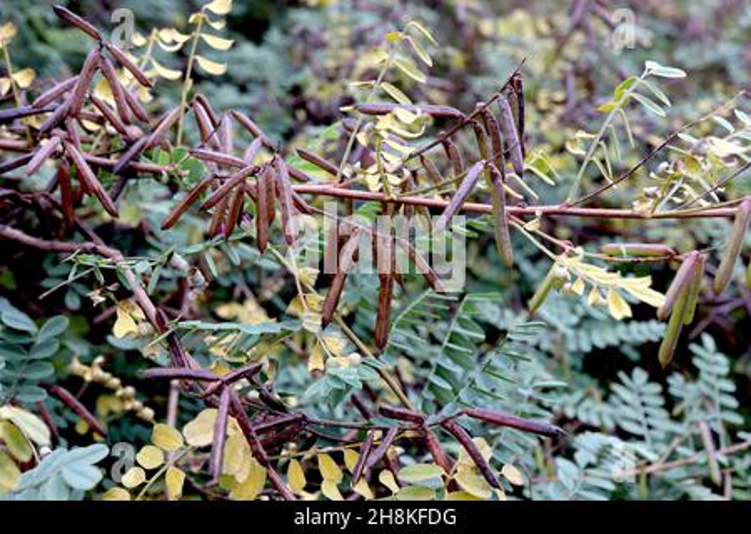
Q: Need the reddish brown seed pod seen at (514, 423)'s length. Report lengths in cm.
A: My estimate is 3.9cm.
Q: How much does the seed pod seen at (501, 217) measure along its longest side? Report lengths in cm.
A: My estimate is 3.9cm.
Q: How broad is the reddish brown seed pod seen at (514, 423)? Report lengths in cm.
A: Around 0.5cm across.
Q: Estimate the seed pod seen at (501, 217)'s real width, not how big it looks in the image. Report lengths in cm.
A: Somewhere near 0.6cm.
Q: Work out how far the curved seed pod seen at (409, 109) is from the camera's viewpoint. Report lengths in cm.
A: Around 50.7cm.
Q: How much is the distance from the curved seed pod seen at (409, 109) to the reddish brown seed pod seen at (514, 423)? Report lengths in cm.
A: It comes to 13.1cm.
